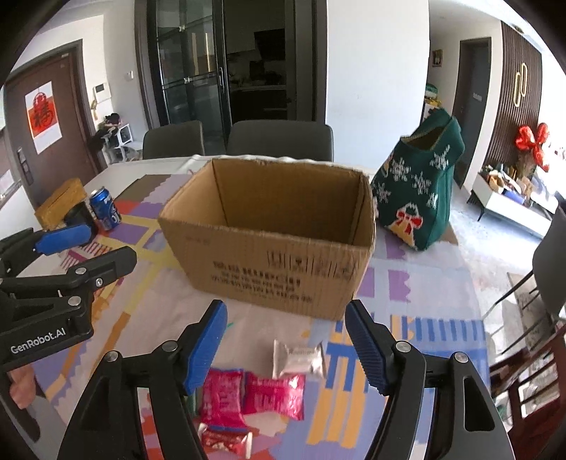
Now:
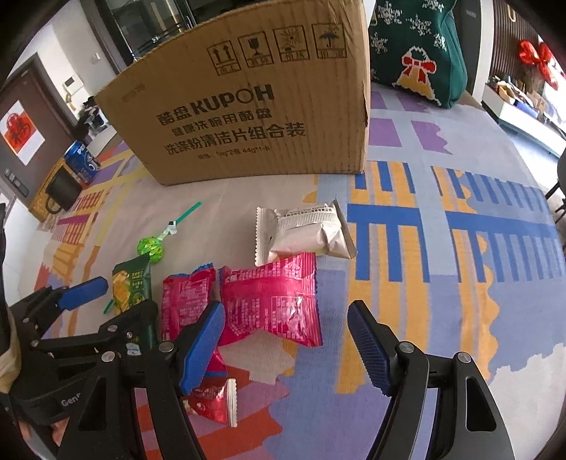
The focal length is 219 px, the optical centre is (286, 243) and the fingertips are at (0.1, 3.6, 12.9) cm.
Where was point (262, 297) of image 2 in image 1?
[274, 394]
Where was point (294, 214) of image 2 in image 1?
[297, 353]
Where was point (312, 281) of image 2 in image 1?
[302, 389]
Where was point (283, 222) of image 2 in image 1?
[290, 357]
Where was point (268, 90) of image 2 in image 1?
[297, 282]
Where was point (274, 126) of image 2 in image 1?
[294, 295]
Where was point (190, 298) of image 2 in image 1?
[227, 387]
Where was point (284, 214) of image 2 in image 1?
[291, 352]
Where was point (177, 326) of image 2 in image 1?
[217, 402]
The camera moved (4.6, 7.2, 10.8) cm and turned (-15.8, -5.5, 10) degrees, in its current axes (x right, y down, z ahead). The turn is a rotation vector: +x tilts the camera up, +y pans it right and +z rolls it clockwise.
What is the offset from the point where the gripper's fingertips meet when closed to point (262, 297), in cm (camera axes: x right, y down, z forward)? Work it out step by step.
Same point in image 1: (274, 394)
Lens distortion: too large to triangulate
Depth by eye: about 11.7 cm
Right of the camera = (x - centre x) * depth / focal length = (262 - 286) * 11.7 / 219 = -1.3 cm
Down from the camera = (y - centre y) * depth / focal length = (297 - 243) * 11.7 / 219 = 2.9 cm
Offset = (right, down, depth) - fingertips = (-1.3, 2.9, 11.7) - (0.1, 3.6, 12.9) = (-1.4, -0.7, -1.2) cm
Between the fingers? yes
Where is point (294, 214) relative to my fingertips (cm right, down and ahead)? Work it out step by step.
Same point in image 1: (297, 353)
Lens distortion: too large to triangulate
Depth by eye: about 13.9 cm
Right of the camera = (x - centre x) * depth / focal length = (294 - 286) * 13.9 / 219 = 0.5 cm
Down from the camera = (y - centre y) * depth / focal length = (214 - 243) * 13.9 / 219 = -1.8 cm
Offset = (right, down, depth) - fingertips = (0.5, -1.8, 13.9) - (0.1, 3.6, 12.9) = (0.4, -5.4, 1.0) cm
Between the fingers? no
